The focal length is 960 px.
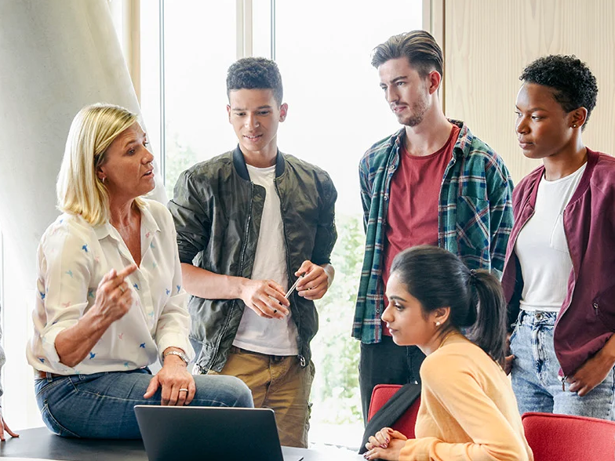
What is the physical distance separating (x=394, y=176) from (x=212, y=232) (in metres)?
0.67

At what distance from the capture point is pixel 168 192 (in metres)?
5.97

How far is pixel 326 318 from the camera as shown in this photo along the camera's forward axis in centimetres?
530

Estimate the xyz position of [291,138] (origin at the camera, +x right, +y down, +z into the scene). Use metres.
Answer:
(-0.09, -0.51, 5.33)

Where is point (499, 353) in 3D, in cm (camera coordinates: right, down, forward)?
(51, 33, 250)

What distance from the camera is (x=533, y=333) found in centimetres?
285

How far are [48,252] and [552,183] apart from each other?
1543 mm

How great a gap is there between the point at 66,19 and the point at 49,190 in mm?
706

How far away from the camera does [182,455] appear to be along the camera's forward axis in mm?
2225

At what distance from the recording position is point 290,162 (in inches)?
138

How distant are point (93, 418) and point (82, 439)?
0.37ft

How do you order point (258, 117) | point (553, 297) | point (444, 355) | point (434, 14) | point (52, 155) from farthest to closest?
point (434, 14) → point (52, 155) → point (258, 117) → point (553, 297) → point (444, 355)

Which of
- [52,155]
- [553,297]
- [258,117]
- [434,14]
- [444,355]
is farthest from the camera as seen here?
[434,14]

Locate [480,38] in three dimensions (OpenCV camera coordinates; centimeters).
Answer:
(83, -92, 461)

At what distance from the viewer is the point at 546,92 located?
117 inches

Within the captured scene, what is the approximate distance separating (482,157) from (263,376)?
3.51 feet

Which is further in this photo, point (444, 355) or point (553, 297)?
point (553, 297)

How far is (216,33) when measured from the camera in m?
5.66

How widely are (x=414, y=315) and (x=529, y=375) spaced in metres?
0.63

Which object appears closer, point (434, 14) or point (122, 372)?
point (122, 372)

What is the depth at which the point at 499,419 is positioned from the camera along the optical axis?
2.18 m

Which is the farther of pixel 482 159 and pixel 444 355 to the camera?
pixel 482 159

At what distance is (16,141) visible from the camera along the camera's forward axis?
400 centimetres
